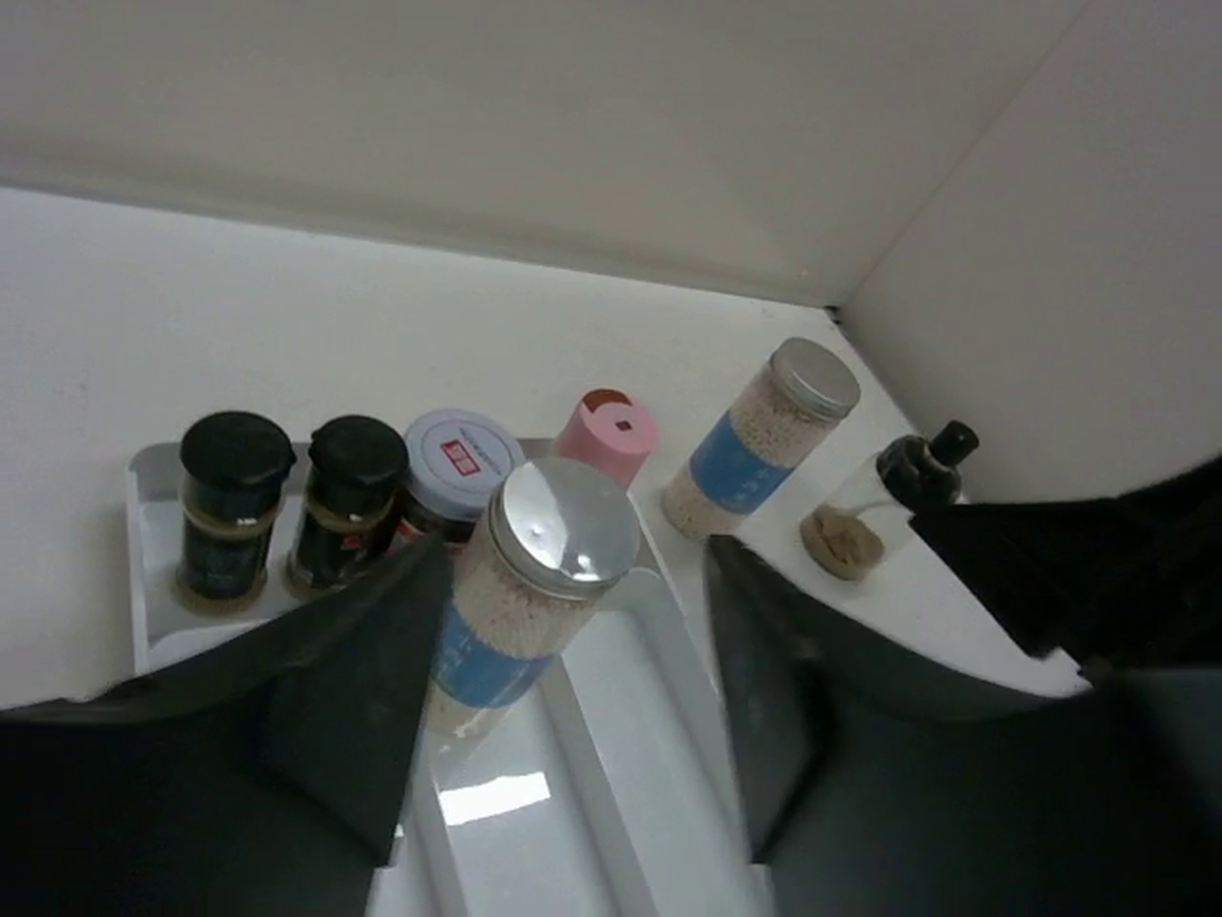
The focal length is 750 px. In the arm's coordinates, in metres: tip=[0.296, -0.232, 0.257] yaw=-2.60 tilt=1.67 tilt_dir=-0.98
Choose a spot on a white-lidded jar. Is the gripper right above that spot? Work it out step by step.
White-lidded jar: pixel (459, 465)
Spot straight below the gripper: (338, 893)
Offset right in the picture ~ -0.001 m
Offset up in the picture ~ 0.155 m
Picture right, in the arm's axes = (cos(yaw), sin(yaw)) = (cos(-2.60), sin(-2.60)) = (-0.857, -0.516)
Picture up, in the arm's axes = (-sin(yaw), cos(yaw)) = (0.516, -0.857)
Move = offset right * picture right + offset up * picture up = -0.001 * (-0.857, -0.516) + 0.155 * (0.516, -0.857) = (0.081, -0.132) m
Target = tip + move = (0.296, -0.232) + (0.081, -0.132) = (0.377, -0.364) m
Length of the move = sqrt(0.081**2 + (-0.132)**2) = 0.155 m
Lined up (within 0.02 m)? 0.155 >= 0.02, so no
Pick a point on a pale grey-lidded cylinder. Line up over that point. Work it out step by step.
Pale grey-lidded cylinder: pixel (527, 593)
Spot straight below the gripper: (338, 893)
Offset right in the picture ~ 0.025 m
Offset up in the picture ~ 0.068 m
Picture right, in the arm's axes = (cos(yaw), sin(yaw)) = (cos(-2.60), sin(-2.60)) = (-0.857, -0.516)
Picture up, in the arm's axes = (-sin(yaw), cos(yaw)) = (0.516, -0.857)
Move = offset right * picture right + offset up * picture up = 0.025 * (-0.857, -0.516) + 0.068 * (0.516, -0.857) = (0.014, -0.071) m
Target = tip + move = (0.296, -0.232) + (0.014, -0.071) = (0.310, -0.303) m
Length of the move = sqrt(0.014**2 + (-0.071)**2) = 0.072 m
Already lined up (within 0.02 m)? 0.072 >= 0.02, so no
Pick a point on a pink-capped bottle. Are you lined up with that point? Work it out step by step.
Pink-capped bottle: pixel (608, 434)
Spot straight below the gripper: (338, 893)
Offset right in the picture ~ 0.069 m
Offset up in the picture ~ 0.196 m
Picture right, in the arm's axes = (cos(yaw), sin(yaw)) = (cos(-2.60), sin(-2.60)) = (-0.857, -0.516)
Picture up, in the arm's axes = (-sin(yaw), cos(yaw)) = (0.516, -0.857)
Move = offset right * picture right + offset up * picture up = 0.069 * (-0.857, -0.516) + 0.196 * (0.516, -0.857) = (0.042, -0.204) m
Target = tip + move = (0.296, -0.232) + (0.042, -0.204) = (0.338, -0.436) m
Length of the move = sqrt(0.042**2 + (-0.204)**2) = 0.208 m
Lined up (within 0.02 m)? 0.208 >= 0.02, so no
